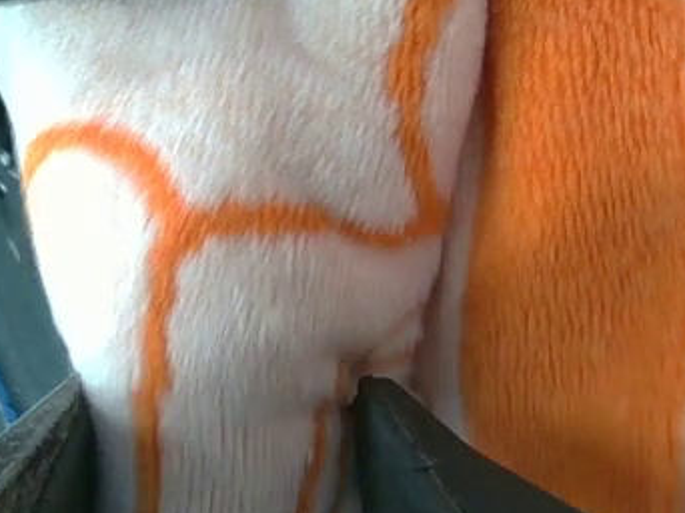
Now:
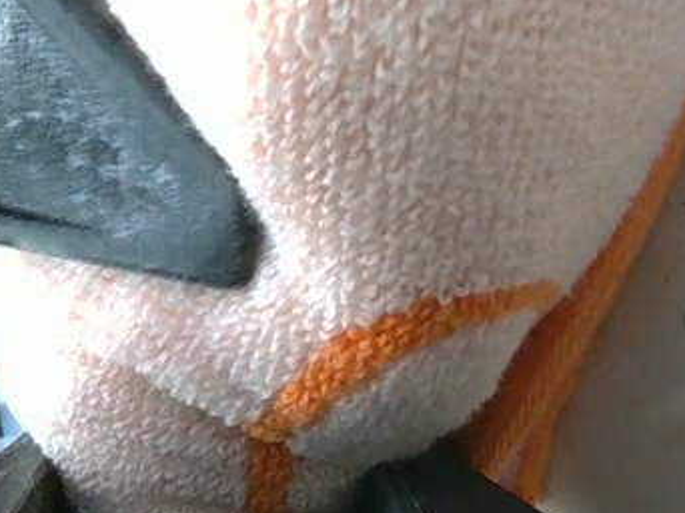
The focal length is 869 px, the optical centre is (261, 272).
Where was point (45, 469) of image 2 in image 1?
on the gripper
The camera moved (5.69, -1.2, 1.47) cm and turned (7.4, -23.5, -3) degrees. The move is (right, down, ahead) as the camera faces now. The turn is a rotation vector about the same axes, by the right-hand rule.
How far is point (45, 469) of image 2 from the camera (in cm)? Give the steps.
In image 1: it moves with the camera, so can't triangulate
Depth ≈ 10.0 cm
